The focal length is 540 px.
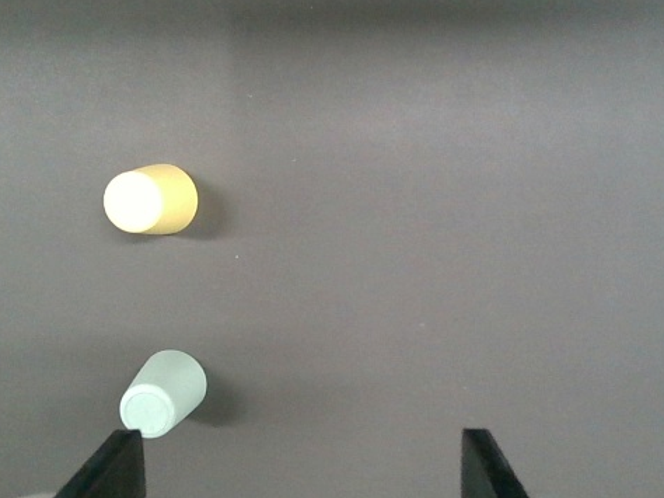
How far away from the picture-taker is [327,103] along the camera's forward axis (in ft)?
1.873

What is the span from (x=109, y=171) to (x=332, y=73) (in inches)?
10.28

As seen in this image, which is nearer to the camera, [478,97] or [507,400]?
[478,97]

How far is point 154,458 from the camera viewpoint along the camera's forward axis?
62.4 cm

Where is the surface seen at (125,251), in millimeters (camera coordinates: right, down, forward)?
(-228, 3, 595)

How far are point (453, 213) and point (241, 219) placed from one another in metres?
0.227

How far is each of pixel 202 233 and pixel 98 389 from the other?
22.0 centimetres

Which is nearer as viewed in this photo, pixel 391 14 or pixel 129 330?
pixel 391 14

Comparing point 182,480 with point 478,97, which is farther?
point 182,480

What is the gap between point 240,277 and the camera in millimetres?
595

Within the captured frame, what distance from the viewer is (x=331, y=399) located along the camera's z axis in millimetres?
610

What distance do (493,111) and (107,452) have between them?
1.730 ft

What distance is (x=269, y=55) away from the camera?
566 millimetres

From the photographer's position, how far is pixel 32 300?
604mm

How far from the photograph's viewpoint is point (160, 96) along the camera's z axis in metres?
0.573

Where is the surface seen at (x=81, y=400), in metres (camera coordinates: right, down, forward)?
(-0.289, 0.175, 0.617)

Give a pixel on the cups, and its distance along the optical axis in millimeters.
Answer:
[166,394], 527 millimeters

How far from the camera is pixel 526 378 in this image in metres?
0.603
